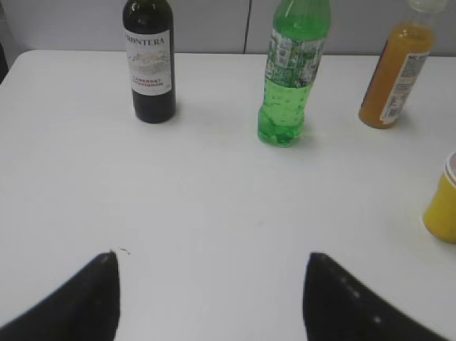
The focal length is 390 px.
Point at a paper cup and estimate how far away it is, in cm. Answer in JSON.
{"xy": [443, 209], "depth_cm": 40.0}
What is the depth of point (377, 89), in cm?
51.5
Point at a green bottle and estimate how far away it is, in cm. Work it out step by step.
Position in the image: (292, 75)
Edge pixels: (266, 66), (316, 75)
Apparent size = √((316 - 266)² + (75 - 66)²) = 51 px
Physical size ≈ 5.8 cm
Distance = focal length × physical size / apparent size = 390 × 5.8 / 51 = 44.4 cm
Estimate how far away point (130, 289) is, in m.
0.371
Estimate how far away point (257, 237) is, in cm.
41.7
